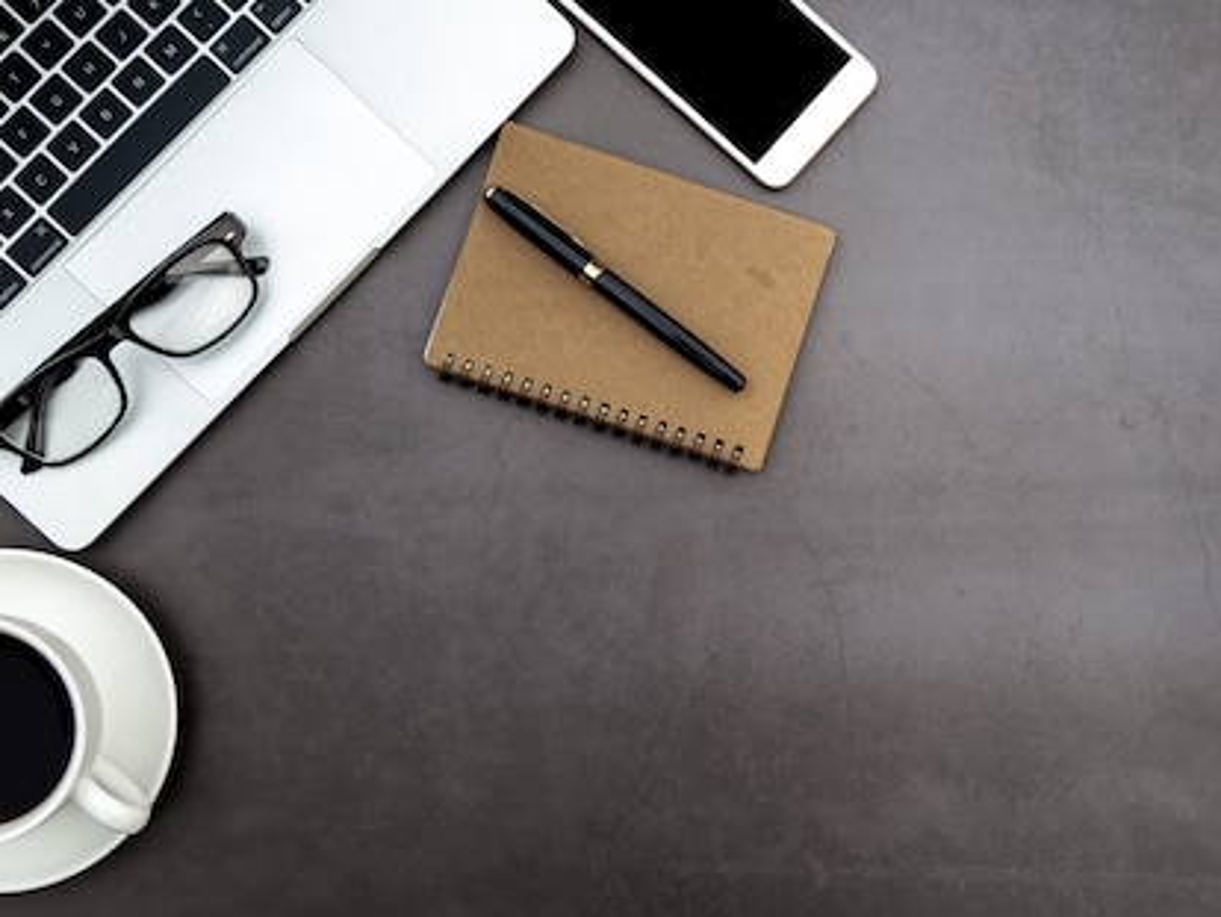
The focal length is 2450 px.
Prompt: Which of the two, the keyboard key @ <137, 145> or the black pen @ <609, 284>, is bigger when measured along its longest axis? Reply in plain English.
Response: In the comparison of the keyboard key @ <137, 145> and the black pen @ <609, 284>, the larger is the black pen.

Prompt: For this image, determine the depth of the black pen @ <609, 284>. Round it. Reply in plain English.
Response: The distance between the lens and the black pen @ <609, 284> is 101 cm.

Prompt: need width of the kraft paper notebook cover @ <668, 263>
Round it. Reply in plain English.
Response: The width across the kraft paper notebook cover @ <668, 263> works out to 11 cm.

